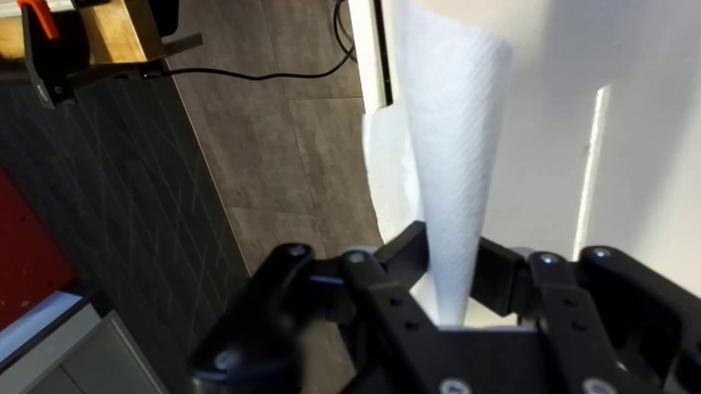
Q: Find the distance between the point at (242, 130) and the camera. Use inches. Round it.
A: It's 56 inches away.
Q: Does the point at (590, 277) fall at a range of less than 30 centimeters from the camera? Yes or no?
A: Yes
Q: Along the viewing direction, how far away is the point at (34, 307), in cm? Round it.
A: The point at (34, 307) sits about 237 centimeters away.
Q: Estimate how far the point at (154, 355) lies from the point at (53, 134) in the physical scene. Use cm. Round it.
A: About 166 centimeters, straight-line.
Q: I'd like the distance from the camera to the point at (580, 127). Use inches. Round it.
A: I'd estimate 8 inches.
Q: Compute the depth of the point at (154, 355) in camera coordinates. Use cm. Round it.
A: Depth: 276 centimeters.
